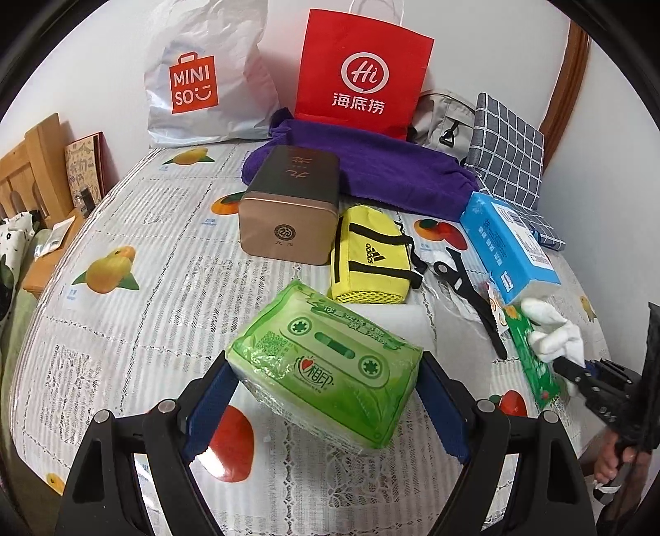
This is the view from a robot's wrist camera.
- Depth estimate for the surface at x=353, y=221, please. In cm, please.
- 23.7 centimeters or so.
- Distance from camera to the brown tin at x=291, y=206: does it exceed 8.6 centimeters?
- Yes
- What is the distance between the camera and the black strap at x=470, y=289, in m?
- 0.230 meters from the camera.
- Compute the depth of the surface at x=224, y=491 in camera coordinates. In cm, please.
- 10.8 centimeters, roughly.
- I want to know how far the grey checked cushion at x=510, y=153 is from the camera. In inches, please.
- Maybe 14.9 inches.
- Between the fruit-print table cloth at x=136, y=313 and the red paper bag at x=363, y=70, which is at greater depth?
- The red paper bag is more distant.
